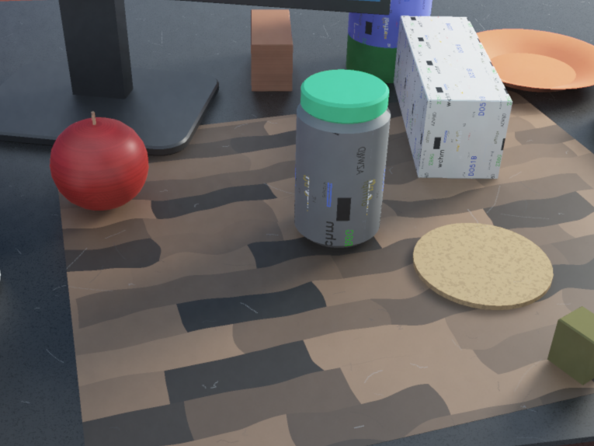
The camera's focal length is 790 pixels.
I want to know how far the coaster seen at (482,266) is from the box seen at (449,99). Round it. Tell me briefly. Going straight from the coaster seen at (482,266) to the box seen at (449,99) covers 15 centimeters.
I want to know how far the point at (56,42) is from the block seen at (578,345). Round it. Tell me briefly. Going straight from the point at (56,42) to the block seen at (578,345) covers 71 centimeters.
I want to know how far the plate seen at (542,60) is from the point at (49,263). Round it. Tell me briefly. Going straight from the plate seen at (542,60) to the point at (49,263) covers 61 centimeters.
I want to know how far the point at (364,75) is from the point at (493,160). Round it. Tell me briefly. Going straight from the point at (364,75) to the point at (493,160) covers 17 centimeters.
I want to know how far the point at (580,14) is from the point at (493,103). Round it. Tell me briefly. Going straight from the point at (580,14) to the point at (493,103) covers 49 centimeters.
